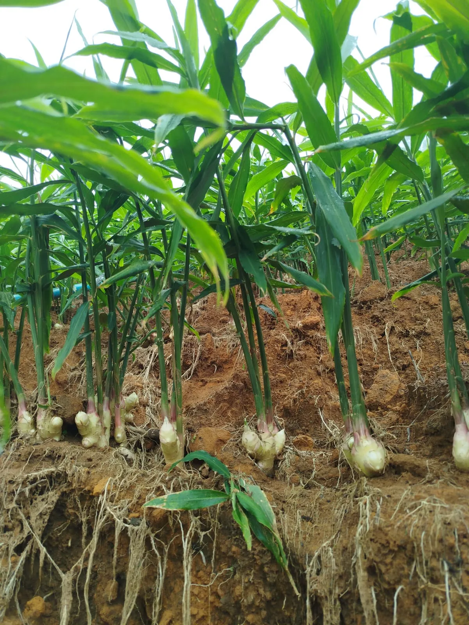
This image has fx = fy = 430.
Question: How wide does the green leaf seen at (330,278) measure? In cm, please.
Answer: I'd say 3.2 centimetres.

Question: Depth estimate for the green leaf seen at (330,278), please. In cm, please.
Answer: Approximately 64.8 centimetres.

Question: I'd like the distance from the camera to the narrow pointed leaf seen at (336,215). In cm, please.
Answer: Roughly 61.9 centimetres from the viewpoint.

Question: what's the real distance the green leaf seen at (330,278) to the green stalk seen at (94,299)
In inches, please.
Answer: ~18.6 inches

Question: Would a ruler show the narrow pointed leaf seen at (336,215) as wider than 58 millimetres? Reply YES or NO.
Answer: NO

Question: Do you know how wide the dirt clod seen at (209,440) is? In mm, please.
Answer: About 57 millimetres, judging by the image.

